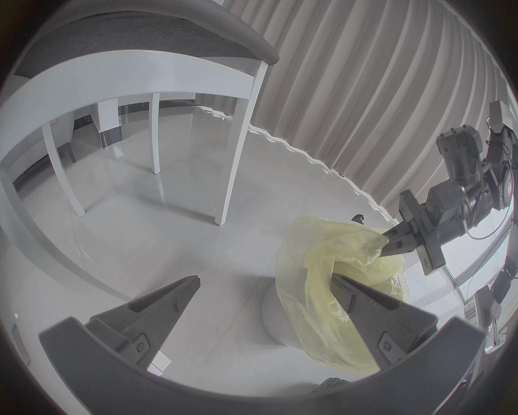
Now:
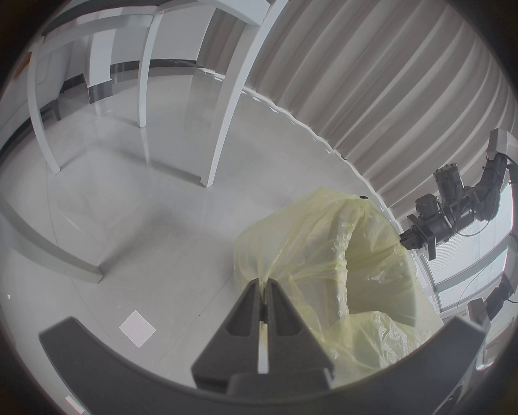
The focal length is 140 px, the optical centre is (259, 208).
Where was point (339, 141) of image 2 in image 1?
[335, 160]
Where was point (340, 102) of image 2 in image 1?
[330, 124]
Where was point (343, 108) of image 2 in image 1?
[334, 129]
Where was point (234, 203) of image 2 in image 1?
[244, 237]
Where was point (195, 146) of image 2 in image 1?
[205, 187]
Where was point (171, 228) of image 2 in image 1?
[193, 263]
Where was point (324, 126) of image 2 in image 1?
[318, 149]
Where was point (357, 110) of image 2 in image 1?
[347, 129]
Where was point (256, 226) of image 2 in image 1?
[265, 255]
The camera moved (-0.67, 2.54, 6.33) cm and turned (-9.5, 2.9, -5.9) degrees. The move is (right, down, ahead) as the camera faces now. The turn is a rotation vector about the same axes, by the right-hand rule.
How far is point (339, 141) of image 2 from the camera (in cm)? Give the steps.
In image 1: (335, 160)
Lens distortion: too large to triangulate
Depth ≈ 101.4 cm
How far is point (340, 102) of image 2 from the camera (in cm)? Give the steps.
In image 1: (330, 124)
Lens distortion: too large to triangulate
Depth ≈ 83.6 cm
